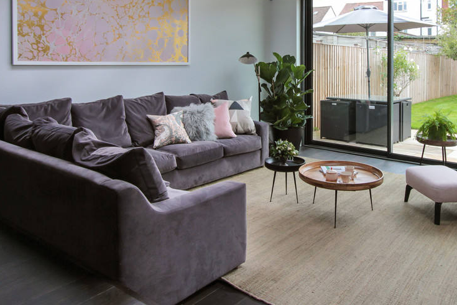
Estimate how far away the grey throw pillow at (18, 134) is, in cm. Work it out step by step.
Edges: (18, 114), (18, 146)
Physical size ≈ 22.9 cm
Size in pixels = 146 − 114 = 32 px
Focal length ≈ 420 px
Depth = focal length × physical size ÷ size in pixels = 420 × 22.9 ÷ 32 = 300.6 cm
